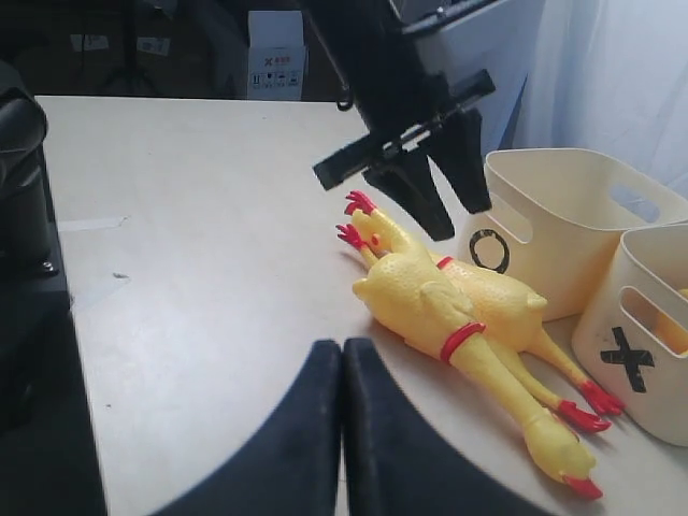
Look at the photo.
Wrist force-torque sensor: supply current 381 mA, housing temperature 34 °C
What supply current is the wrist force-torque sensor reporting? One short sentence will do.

The sensor's supply current is 381 mA.

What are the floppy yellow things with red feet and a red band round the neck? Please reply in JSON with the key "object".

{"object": "rubber chickens"}

Note to self: check how much farther the small white box near <277, 53> is from the camera than the point at <126, 390>.

1365 millimeters

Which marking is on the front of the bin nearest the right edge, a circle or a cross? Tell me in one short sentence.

A black cross is on the front of that bin.

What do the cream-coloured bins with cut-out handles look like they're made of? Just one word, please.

Plastic

